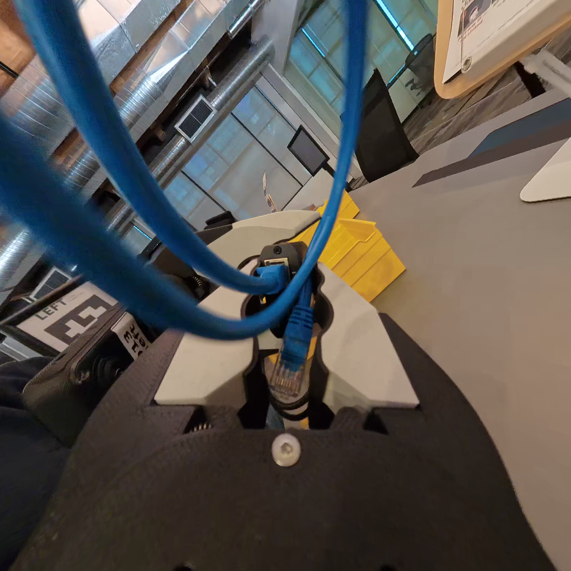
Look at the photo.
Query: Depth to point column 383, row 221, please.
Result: Around 24.9 inches
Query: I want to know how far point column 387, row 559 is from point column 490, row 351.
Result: Around 10.0 inches
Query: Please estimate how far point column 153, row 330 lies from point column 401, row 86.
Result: Around 248.9 inches
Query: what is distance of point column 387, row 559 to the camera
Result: Around 1.5 inches
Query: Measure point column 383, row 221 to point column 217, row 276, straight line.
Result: Around 25.7 inches
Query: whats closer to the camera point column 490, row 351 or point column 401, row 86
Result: Point column 490, row 351
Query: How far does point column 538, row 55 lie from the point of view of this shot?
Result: Around 9.6 inches
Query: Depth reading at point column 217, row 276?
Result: Around 2.6 inches
